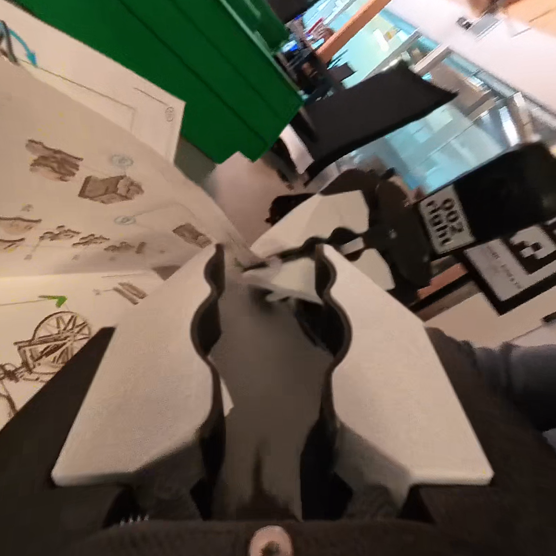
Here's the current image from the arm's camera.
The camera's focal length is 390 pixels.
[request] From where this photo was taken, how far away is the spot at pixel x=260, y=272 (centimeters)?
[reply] 16.8 centimeters.
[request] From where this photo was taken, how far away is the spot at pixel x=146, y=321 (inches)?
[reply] 3.8 inches.
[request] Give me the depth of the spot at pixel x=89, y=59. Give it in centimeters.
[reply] 15.2 centimeters.
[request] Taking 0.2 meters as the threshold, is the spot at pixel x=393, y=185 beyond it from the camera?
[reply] Yes.
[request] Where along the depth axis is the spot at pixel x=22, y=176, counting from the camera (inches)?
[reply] 4.1 inches.
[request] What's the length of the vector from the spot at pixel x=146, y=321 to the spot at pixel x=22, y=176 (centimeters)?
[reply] 5.3 centimeters.
